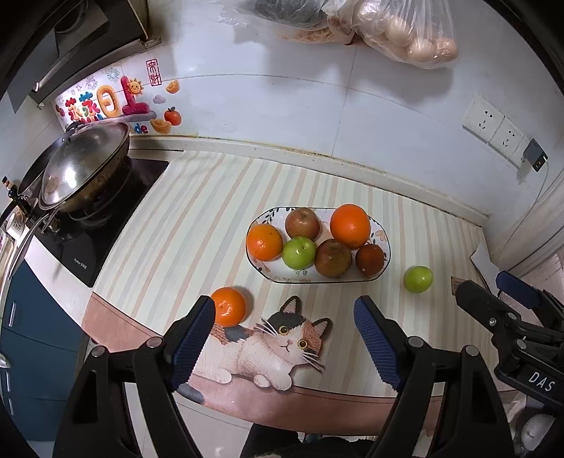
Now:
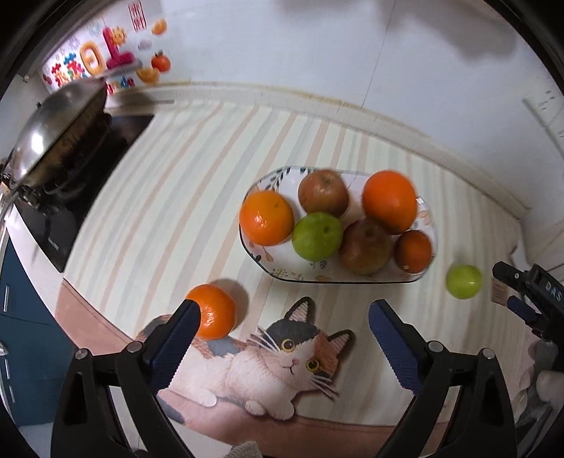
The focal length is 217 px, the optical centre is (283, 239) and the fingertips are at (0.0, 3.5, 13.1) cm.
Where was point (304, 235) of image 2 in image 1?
[289, 252]
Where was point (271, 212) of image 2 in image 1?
[267, 238]
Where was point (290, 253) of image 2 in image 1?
[281, 264]
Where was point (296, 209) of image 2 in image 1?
[284, 235]
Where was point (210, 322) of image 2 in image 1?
[229, 311]
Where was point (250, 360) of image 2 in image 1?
[256, 343]
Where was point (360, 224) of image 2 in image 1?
[327, 242]
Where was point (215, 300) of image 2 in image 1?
[231, 296]
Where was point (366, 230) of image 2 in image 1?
[331, 246]
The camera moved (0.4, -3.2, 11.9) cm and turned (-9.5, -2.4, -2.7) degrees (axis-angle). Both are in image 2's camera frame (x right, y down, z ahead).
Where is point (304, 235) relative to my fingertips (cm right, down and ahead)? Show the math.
In image 1: (289, 252)
Lens distortion: small
With the camera's turn undone = (289, 252) rotated by (9.5, 2.4, 2.7) degrees = (298, 216)
Shift in y = 216 − 235 = -19 px
Pixels from centre = 216 − 239 = -23 px
Depth = (focal length × move down − pixels from centre × move ahead) / shift = (217 × (-3.2) − (-23) × 11.9) / (-19) = (-694.4 − (-273.7)) / (-19) = -420.7 / (-19) = 22.1 cm
Right of the camera = (x − centre x) × depth / focal length = (304 − 283) × 22.1 / 217 = 2.1 cm
Down from the camera = (y − centre y) × depth / focal length = (235 − 239) × 22.1 / 217 = -0.4 cm
Offset = (right, down, depth) − fingertips = (2.1, -0.4, 22.1) − (0.0, 3.5, 13.1) = (2.1, -3.9, 9.0) cm
Between the fingers? no
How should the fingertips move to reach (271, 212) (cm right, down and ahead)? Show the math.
In image 1: (267, 238)
Lens distortion: small
With the camera's turn undone = (267, 238) rotated by (9.5, 2.4, 2.7) degrees = (277, 201)
Shift in y = 201 − 212 = -11 px
Pixels from centre = 201 − 239 = -38 px
Depth = (focal length × move down − pixels from centre × move ahead) / shift = (217 × (-3.2) − (-38) × 11.9) / (-11) = (-694.4 − (-452.2)) / (-11) = -242.2 / (-11) = 22.0 cm
Right of the camera = (x − centre x) × depth / focal length = (271 − 283) × 22.0 / 217 = -1.2 cm
Down from the camera = (y − centre y) × depth / focal length = (212 − 239) × 22.0 / 217 = -2.7 cm
Offset = (right, down, depth) − fingertips = (-1.2, -2.7, 22.0) − (0.0, 3.5, 13.1) = (-1.2, -6.2, 8.9) cm
Between the fingers? no
